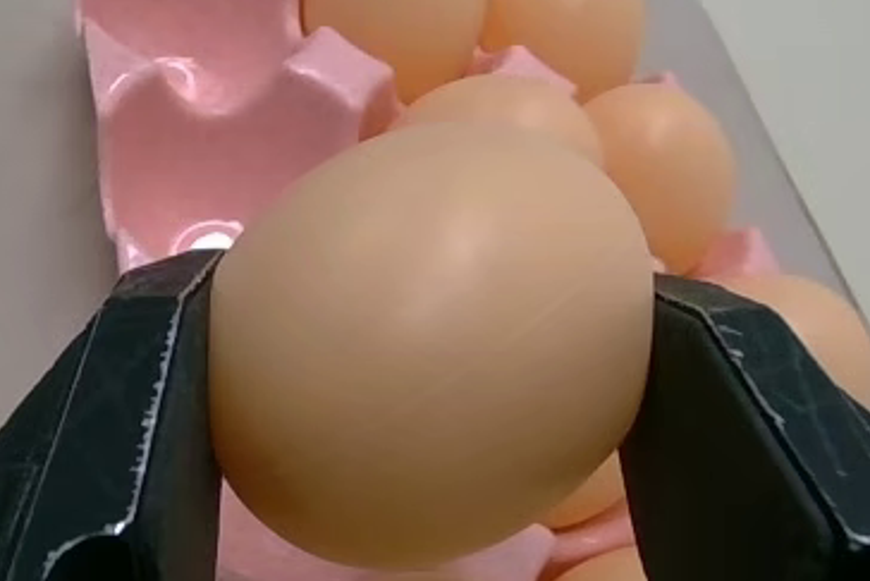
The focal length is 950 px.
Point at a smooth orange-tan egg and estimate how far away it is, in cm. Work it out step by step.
Position in the image: (670, 158)
Opposite edges: (629, 86), (713, 240)
Size in the image = √((713 - 629)² + (240 - 86)²) = 175 px
Actual size ≈ 3.6 cm
Depth = focal length × actual size / size in the image = 950 × 3.6 / 175 = 19.5 cm
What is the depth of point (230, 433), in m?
0.083
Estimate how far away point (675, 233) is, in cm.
18.9
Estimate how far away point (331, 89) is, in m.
0.178
